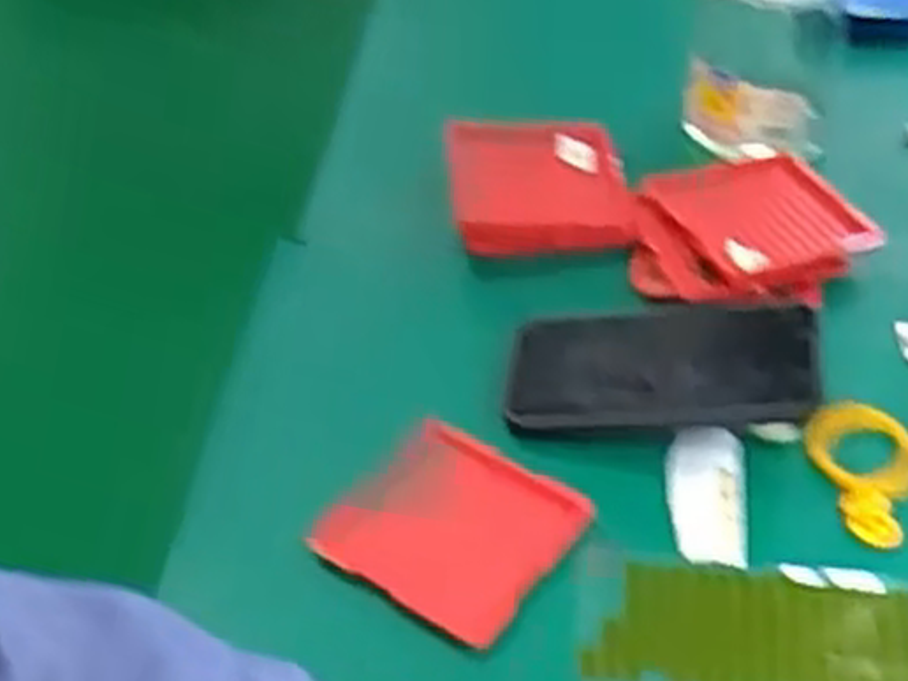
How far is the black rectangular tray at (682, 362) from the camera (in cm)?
69.8
